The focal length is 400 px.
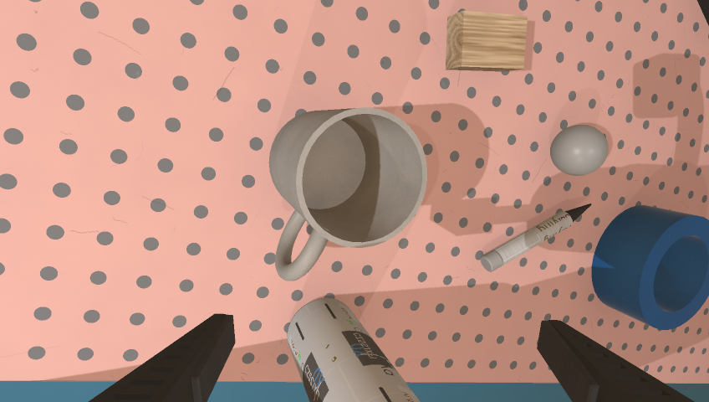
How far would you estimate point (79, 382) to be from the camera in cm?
108.4

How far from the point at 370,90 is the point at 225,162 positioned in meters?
0.113

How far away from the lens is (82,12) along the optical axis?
0.721ft

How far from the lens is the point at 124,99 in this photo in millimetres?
235

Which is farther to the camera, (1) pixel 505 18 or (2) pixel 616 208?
(2) pixel 616 208

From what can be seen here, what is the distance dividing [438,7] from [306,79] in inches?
4.46

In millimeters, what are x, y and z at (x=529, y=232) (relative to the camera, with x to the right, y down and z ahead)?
(154, 28, 351)

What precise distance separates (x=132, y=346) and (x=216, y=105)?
0.166 meters

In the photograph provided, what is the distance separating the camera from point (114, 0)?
8.81 inches

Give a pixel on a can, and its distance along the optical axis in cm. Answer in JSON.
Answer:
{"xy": [341, 357], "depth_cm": 22.8}

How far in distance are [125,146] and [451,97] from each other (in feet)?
0.750

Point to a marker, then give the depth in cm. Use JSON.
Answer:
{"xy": [530, 239], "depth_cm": 34.7}

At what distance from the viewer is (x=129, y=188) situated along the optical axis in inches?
9.61

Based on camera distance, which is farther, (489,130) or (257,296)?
(489,130)

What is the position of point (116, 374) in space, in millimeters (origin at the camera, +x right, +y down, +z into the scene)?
(-156, 114, 262)

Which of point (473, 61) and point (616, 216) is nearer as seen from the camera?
point (473, 61)

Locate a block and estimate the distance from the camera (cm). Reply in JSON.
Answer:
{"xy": [486, 41], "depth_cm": 28.7}

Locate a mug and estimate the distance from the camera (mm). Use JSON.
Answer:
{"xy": [345, 181], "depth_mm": 288}

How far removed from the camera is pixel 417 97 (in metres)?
0.299

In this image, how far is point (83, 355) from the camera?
0.253 m

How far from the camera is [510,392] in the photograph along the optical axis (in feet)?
5.499

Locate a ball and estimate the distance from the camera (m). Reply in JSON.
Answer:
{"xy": [578, 150], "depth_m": 0.318}
